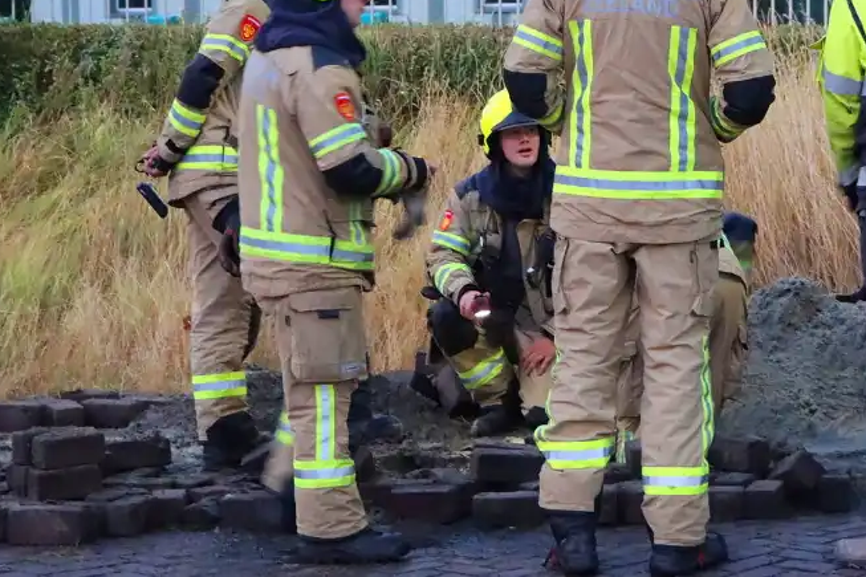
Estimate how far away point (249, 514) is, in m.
5.703
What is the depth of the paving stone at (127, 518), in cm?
568.8
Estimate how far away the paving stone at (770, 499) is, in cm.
569.9
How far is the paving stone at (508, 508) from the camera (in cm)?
571.5
